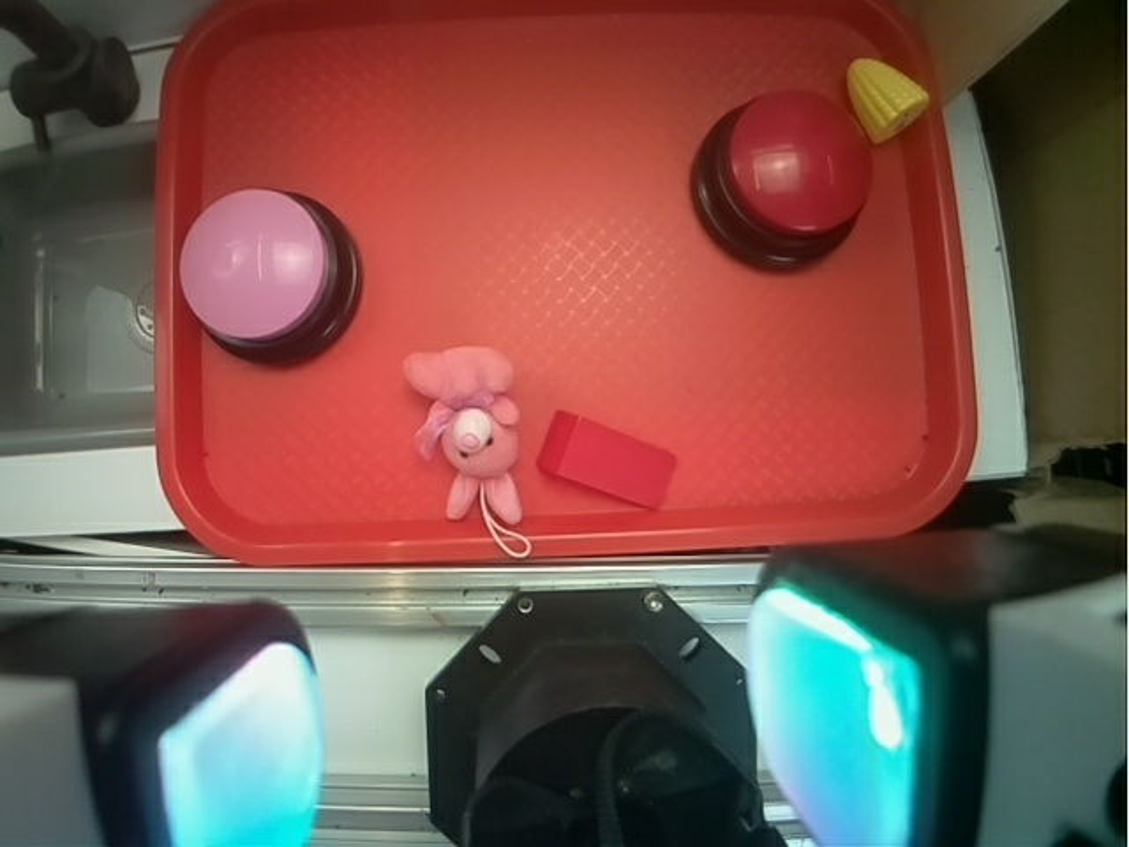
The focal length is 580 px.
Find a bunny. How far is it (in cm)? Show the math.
Position in the image: (468, 429)
Edge pixels: (455, 347), (477, 496)
Apparent span = sqrt((477 - 455)**2 + (496 - 347)**2) = 151 px
Actual span ~ 7.2 cm
Distance = focal length * actual span / apparent span = 580 * 7.2 / 151 = 27.7 cm
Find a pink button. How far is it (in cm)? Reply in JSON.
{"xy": [261, 269], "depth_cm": 25.8}
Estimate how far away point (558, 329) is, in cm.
29.1
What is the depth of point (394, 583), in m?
0.28
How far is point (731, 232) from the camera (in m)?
0.28
